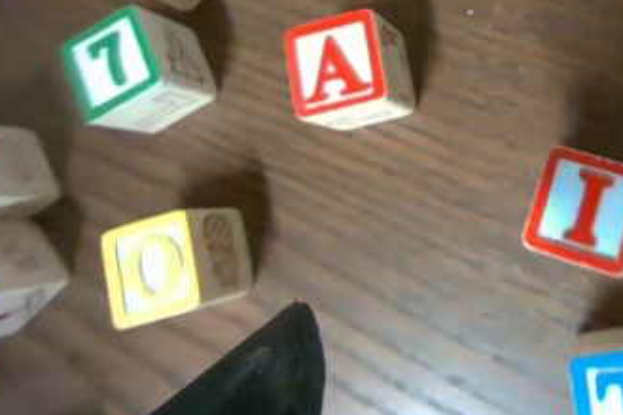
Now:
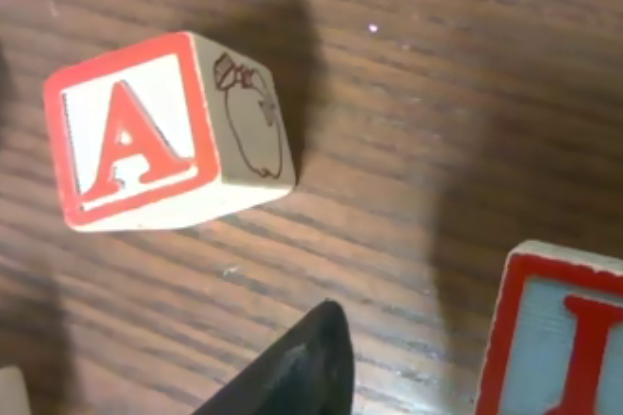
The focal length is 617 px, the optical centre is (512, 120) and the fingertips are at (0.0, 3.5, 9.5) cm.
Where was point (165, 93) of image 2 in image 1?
[355, 45]
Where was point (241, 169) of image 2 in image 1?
[393, 93]
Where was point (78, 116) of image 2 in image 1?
[304, 54]
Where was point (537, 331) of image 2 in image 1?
[563, 188]
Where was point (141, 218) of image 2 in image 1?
[338, 116]
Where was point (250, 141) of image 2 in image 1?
[397, 77]
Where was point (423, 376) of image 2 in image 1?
[489, 230]
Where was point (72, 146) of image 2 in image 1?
[300, 71]
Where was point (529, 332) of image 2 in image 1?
[558, 189]
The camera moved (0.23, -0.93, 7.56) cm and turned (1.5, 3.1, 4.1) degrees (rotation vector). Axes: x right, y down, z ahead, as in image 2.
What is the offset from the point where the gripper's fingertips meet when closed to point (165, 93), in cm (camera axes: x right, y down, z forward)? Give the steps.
Match in image 1: (355, 45)
Lens distortion: small
Without the rotation = (355, 45) rotated by (-1.5, -3.1, -4.1) degrees = (315, 73)
Disparity in x = 315 - 165 = 150 px
Pixels from centre = 315 - 512 = -197 px
Depth = (focal length · move right - pixels from centre · move ahead) / disparity = (617 · 0.23 - (-197) · 7.56) / 150 = (141.91 - (-1489.32)) / 150 = 1631.23 / 150 = 10.9 cm
Right of the camera = (x - centre x) · depth / focal length = (165 - 512) · 10.9 / 617 = -6.1 cm
Down from the camera = (y - centre y) · depth / focal length = (93 - 120) · 10.9 / 617 = -0.5 cm
From the fingertips = (right, down, depth) - fingertips = (-6.1, -0.5, 10.9) - (0.0, 3.5, 9.5) = (-6.1, -4.0, 1.4) cm
Would the fingertips close on that exact spot? no
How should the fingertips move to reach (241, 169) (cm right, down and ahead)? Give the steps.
Match in image 1: (393, 93)
Lens distortion: small
Without the rotation = (393, 93) rotated by (-1.5, -3.1, -4.1) degrees = (357, 119)
Disparity in x = 357 - 241 = 116 px
Pixels from centre = 357 - 512 = -155 px
Depth = (focal length · move right - pixels from centre · move ahead) / disparity = (617 · 0.23 - (-155) · 7.56) / 116 = (141.91 - (-1171.8)) / 116 = 1313.71 / 116 = 11.3 cm
Right of the camera = (x - centre x) · depth / focal length = (241 - 512) · 11.3 / 617 = -5.0 cm
Down from the camera = (y - centre y) · depth / focal length = (169 - 120) · 11.3 / 617 = 0.9 cm
From the fingertips = (right, down, depth) - fingertips = (-5.0, 0.9, 11.3) - (0.0, 3.5, 9.5) = (-5.0, -2.6, 1.8) cm
Would the fingertips close on that exact spot? no
